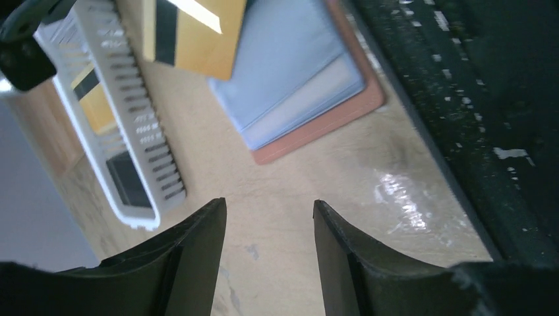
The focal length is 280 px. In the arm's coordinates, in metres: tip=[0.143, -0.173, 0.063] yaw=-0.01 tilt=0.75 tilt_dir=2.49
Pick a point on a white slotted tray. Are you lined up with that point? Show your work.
White slotted tray: pixel (86, 41)
Where the gripper would land if it went straight down: (319, 171)
Offset right in the image: about -0.189 m
Offset up in the image: about 0.077 m
Image right, in the arm's axes = (cos(yaw), sin(yaw)) = (cos(-0.01), sin(-0.01)) = (1.000, -0.010)
Image up, in the arm's axes = (-sin(yaw), cos(yaw)) = (0.010, 1.000)
Move = offset right * image right + offset up * image up = -0.189 * (1.000, -0.010) + 0.077 * (0.010, 1.000) = (-0.188, 0.079) m
Goal = tip + move = (0.143, -0.173) + (-0.188, 0.079) = (-0.045, -0.094) m
Length of the move = sqrt((-0.188)^2 + 0.079^2) = 0.204 m
Lined up (within 0.02 m)? 0.204 >= 0.02, so no
